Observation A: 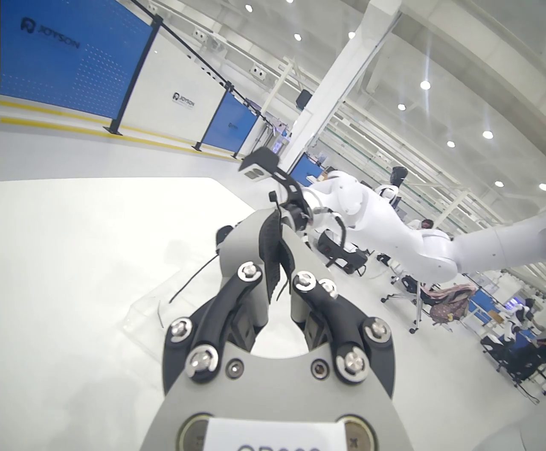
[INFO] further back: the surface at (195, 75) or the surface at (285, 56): the surface at (285, 56)
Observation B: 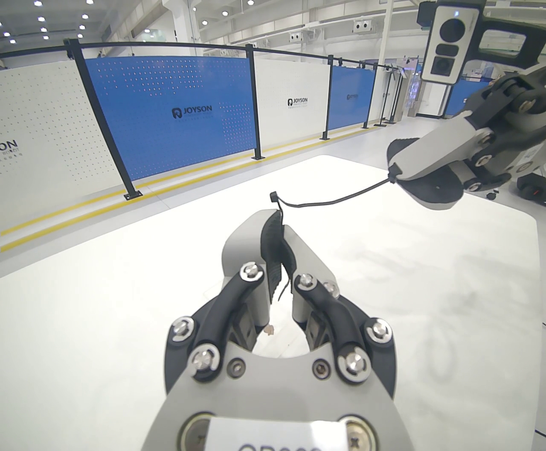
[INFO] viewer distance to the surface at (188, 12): 3.10 m
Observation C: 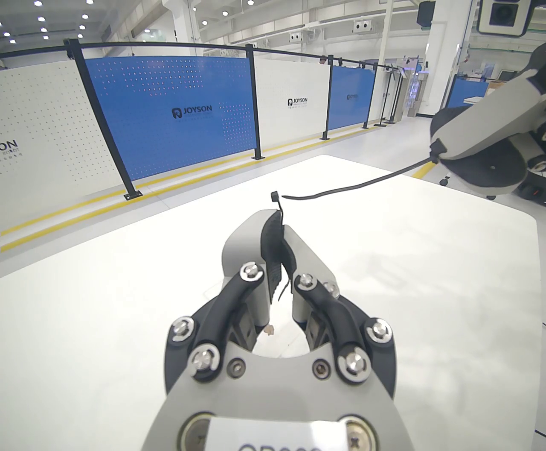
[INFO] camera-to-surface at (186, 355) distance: 0.07 m
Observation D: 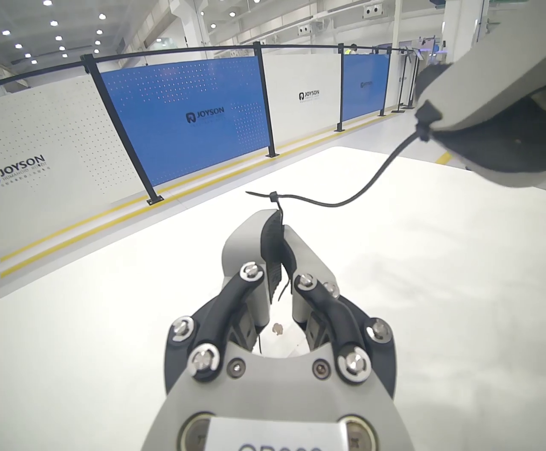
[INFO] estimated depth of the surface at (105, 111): 1.37 m
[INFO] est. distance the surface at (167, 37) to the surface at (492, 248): 5.17 m
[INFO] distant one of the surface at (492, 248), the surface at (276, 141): the surface at (276, 141)
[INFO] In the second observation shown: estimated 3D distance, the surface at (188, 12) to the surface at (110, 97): 3.15 m
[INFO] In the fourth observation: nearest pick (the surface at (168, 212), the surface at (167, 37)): the surface at (168, 212)
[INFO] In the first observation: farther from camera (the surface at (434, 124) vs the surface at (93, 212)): the surface at (434, 124)
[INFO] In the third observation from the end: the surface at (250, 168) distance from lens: 2.19 m
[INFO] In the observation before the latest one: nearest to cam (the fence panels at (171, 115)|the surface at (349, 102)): the fence panels at (171, 115)
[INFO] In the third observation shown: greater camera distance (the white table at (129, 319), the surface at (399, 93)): the surface at (399, 93)
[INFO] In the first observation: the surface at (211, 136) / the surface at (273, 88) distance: 2.51 m
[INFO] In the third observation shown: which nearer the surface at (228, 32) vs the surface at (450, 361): the surface at (450, 361)
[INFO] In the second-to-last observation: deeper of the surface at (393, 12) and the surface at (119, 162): the surface at (393, 12)
